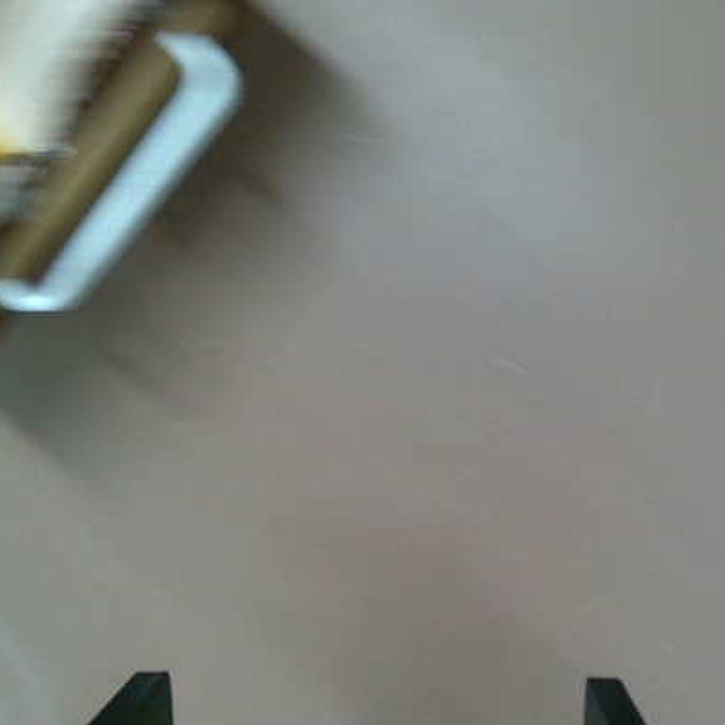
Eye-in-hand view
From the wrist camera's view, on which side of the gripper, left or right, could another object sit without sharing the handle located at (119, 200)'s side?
Right

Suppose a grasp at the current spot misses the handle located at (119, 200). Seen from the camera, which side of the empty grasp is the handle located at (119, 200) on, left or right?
Left

